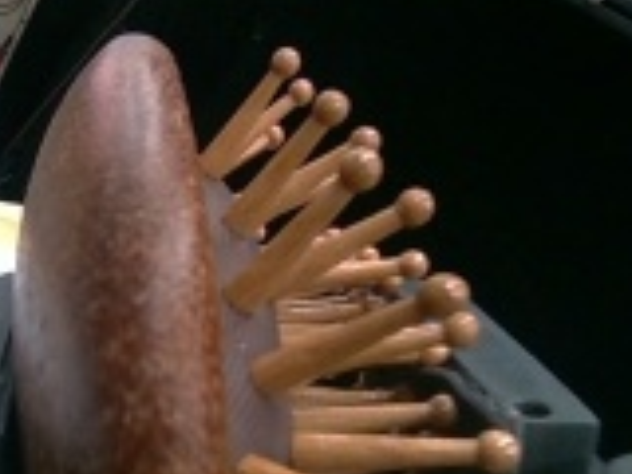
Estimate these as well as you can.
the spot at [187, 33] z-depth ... 1.49 metres.
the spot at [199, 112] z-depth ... 1.57 metres.
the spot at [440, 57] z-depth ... 1.34 metres.
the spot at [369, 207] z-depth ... 1.39 metres.
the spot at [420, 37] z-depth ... 1.36 metres.
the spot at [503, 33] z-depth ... 1.29 metres.
